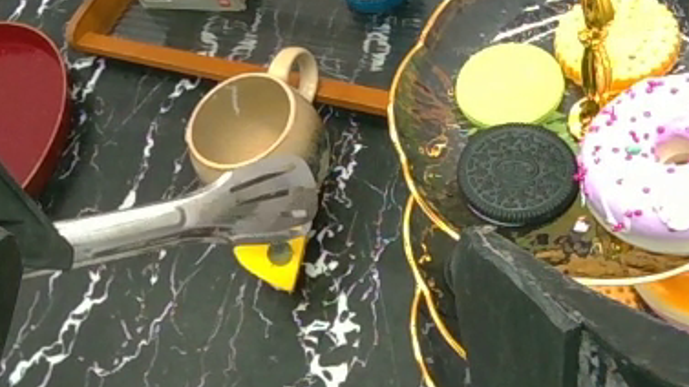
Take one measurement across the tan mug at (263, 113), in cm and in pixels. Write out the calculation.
Real span ≈ 9.6 cm
Opposite edges: (191, 116), (317, 112)
Apparent span = √((317 - 191)² + (116 - 112)²) = 126 px
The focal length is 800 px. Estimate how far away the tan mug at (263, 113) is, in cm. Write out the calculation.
Distance = focal length × real span / apparent span = 800 × 9.6 / 126 = 61.0 cm
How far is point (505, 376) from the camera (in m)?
0.119
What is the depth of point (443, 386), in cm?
50.4
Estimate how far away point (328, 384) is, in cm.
53.2
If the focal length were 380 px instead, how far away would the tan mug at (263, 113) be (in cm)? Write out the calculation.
Distance = focal length × real span / apparent span = 380 × 9.6 / 126 = 29.0 cm
